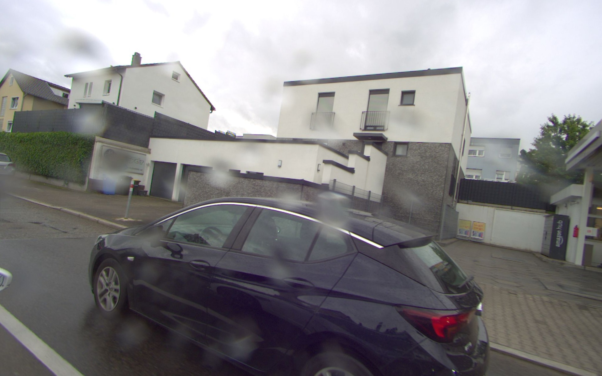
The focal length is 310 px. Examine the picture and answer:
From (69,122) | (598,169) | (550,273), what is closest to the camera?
(550,273)

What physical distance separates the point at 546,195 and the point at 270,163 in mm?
17157

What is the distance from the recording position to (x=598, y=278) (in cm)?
1105

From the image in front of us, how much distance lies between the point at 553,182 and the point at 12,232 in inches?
1127

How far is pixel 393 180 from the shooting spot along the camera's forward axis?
1633 centimetres

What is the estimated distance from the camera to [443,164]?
49.5 ft

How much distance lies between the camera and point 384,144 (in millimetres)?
16695

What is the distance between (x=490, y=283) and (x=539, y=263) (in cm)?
825

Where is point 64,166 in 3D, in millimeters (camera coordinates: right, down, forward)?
(-13466, -1641, 17488)

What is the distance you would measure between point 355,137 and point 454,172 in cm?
624

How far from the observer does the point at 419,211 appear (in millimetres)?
15446

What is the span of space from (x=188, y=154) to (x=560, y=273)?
692 inches

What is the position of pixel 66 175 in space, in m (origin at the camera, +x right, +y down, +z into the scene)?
(-13.21, -1.14, 17.31)

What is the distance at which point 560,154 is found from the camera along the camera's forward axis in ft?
69.9

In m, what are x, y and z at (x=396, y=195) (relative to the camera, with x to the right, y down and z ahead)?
(4.89, -0.04, 16.12)

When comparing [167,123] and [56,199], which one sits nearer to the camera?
[56,199]

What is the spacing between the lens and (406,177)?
1597 centimetres

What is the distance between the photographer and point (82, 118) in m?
18.4

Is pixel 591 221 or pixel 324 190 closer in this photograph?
pixel 324 190

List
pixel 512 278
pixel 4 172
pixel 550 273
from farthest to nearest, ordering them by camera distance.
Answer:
pixel 4 172 → pixel 550 273 → pixel 512 278

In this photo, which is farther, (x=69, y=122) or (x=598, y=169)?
(x=69, y=122)

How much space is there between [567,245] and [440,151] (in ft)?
24.5

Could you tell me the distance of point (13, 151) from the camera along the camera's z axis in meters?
21.6
